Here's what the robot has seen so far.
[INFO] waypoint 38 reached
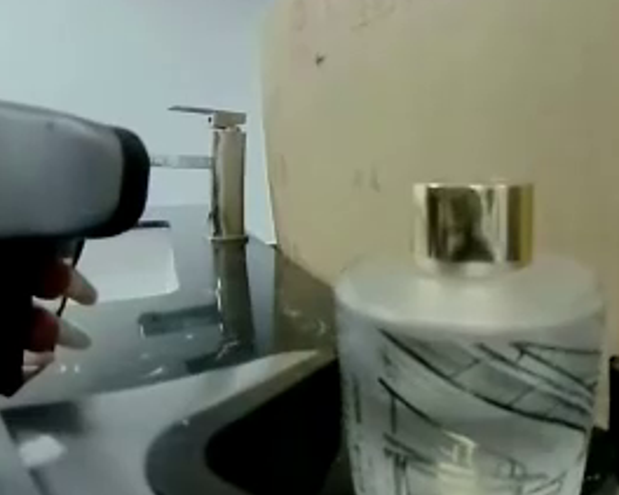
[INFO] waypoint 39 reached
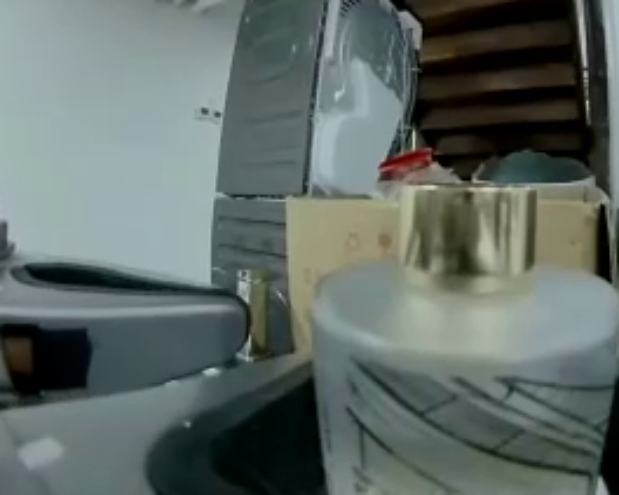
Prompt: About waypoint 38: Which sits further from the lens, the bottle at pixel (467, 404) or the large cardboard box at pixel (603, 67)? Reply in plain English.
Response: I'd go with the large cardboard box.

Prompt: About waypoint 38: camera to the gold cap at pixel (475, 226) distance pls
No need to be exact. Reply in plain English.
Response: Roughly 6 centimeters.

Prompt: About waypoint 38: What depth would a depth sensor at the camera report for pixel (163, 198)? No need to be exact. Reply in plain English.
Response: About 235 centimeters.

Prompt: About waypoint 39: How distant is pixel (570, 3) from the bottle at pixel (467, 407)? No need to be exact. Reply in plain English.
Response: approx 184 centimeters

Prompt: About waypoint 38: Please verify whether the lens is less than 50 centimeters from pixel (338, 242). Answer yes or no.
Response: yes

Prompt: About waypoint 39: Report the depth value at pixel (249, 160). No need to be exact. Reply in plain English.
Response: I'd say 119 centimeters.

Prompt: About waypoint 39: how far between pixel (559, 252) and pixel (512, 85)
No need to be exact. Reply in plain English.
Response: Best guess: 181 centimeters.

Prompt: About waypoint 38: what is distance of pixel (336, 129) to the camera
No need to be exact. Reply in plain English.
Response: That's 26 centimeters.

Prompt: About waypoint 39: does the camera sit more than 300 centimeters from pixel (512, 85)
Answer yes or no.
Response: no

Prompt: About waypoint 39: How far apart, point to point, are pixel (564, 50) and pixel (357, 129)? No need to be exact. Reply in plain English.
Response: Looks like 130 centimeters.

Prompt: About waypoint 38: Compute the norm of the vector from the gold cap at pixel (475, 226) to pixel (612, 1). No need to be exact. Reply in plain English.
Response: That's roughly 10 centimeters.

